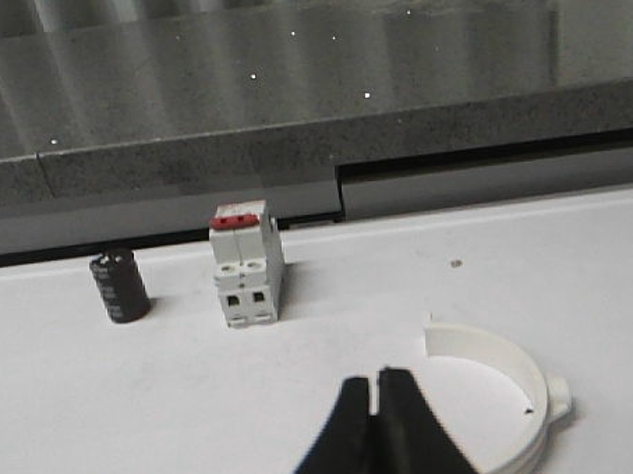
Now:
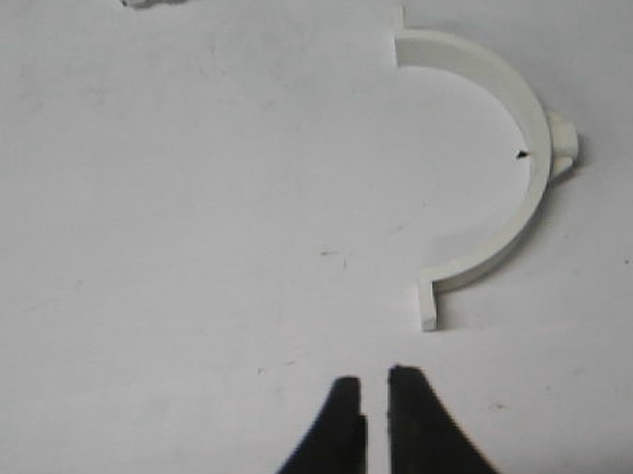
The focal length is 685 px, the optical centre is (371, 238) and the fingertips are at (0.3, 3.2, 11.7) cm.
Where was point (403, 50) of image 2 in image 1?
[431, 342]
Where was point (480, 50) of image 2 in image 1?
[489, 334]
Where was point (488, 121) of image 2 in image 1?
[500, 390]
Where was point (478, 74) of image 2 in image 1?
[490, 356]
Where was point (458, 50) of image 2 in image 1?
[471, 334]
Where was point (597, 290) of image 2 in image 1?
out of view
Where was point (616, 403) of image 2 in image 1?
out of view
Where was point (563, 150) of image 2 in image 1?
[557, 396]
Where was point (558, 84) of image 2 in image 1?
[554, 366]
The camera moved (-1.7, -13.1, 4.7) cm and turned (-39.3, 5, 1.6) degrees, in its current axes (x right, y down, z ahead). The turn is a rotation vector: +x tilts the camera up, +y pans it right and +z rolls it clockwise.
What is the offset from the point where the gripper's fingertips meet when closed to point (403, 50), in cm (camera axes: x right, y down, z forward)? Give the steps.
In image 1: (431, 342)
Lens distortion: small
Without the rotation = (431, 342) rotated by (39.3, -5, -1.6) degrees = (369, -169)
Disparity in y = -169 - 50 = -219 px
Pixels from centre = -169 - 238 = -407 px
Depth = (focal length × move down - pixels from centre × move ahead) / disparity = (685 × (-13.1) - (-407) × 4.7) / (-219) = (-8973.5 - (-1912.9)) / (-219) = -7060.6 / (-219) = 32.2 cm
Right of the camera = (x - centre x) × depth / focal length = (403 - 371) × 32.2 / 685 = 1.5 cm
Down from the camera = (y - centre y) × depth / focal length = (50 - 238) × 32.2 / 685 = -8.8 cm
Offset = (right, down, depth) - fingertips = (1.5, -8.8, 32.2) - (0.3, 3.2, 11.7) = (1.2, -12.0, 20.5) cm
Would closing now pinch that exact spot? no
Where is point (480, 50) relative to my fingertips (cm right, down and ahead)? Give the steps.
In image 1: (489, 334)
Lens distortion: small
Without the rotation = (489, 334) rotated by (39.3, -5, -1.6) degrees = (435, -180)
Disparity in y = -180 - 50 = -230 px
Pixels from centre = -180 - 238 = -418 px
Depth = (focal length × move down - pixels from centre × move ahead) / disparity = (685 × (-13.1) - (-418) × 4.7) / (-230) = (-8973.5 - (-1964.6)) / (-230) = -7008.9 / (-230) = 30.5 cm
Right of the camera = (x - centre x) × depth / focal length = (480 - 371) × 30.5 / 685 = 4.9 cm
Down from the camera = (y - centre y) × depth / focal length = (50 - 238) × 30.5 / 685 = -8.4 cm
Offset = (right, down, depth) - fingertips = (4.9, -8.4, 30.5) - (0.3, 3.2, 11.7) = (4.6, -11.6, 18.8) cm
Would closing now pinch that exact spot? no
